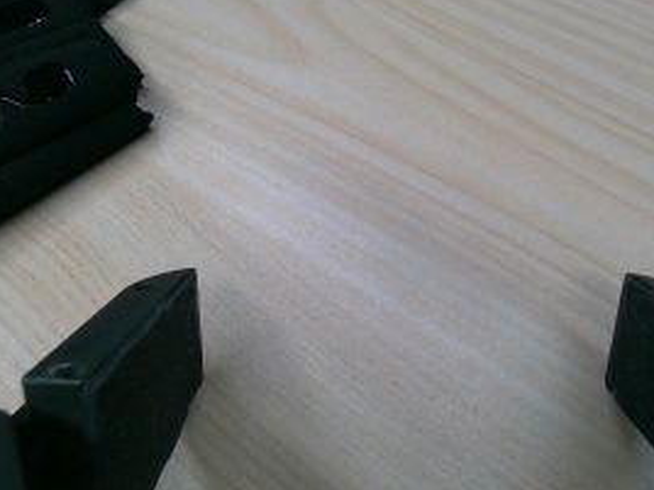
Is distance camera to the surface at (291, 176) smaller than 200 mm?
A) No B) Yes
B
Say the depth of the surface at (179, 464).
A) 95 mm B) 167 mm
A
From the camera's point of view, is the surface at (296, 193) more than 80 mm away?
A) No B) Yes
B
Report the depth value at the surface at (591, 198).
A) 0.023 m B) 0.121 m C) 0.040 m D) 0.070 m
B
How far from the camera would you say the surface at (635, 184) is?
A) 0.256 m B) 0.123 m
B
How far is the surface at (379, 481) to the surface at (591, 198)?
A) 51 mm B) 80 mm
B
